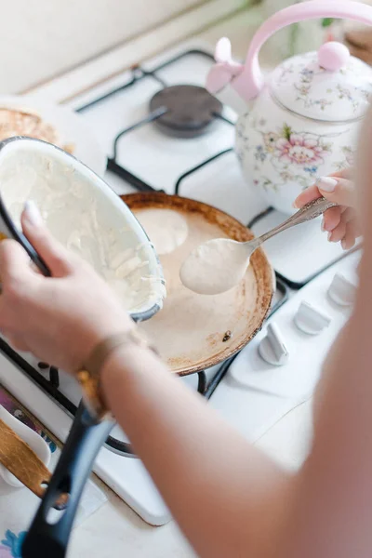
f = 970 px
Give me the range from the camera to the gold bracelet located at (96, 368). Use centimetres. ~74.0 centimetres
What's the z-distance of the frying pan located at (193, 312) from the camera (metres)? ~1.015 metres
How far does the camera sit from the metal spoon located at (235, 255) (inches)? ~39.5 inches
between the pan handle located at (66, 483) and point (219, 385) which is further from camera Point (219, 385)
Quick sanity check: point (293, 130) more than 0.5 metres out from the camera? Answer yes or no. Yes
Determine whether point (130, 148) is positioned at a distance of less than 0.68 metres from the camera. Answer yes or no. No
